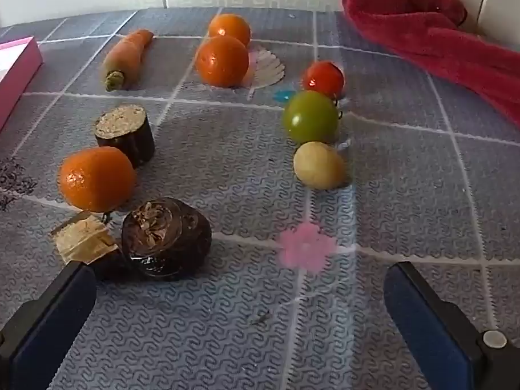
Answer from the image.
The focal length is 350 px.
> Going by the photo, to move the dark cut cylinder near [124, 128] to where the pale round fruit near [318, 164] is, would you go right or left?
right
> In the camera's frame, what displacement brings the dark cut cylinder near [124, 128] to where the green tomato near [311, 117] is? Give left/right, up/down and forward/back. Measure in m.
0.109 m to the right, then 0.006 m up, then 0.005 m forward
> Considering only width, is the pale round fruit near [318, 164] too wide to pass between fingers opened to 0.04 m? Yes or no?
no
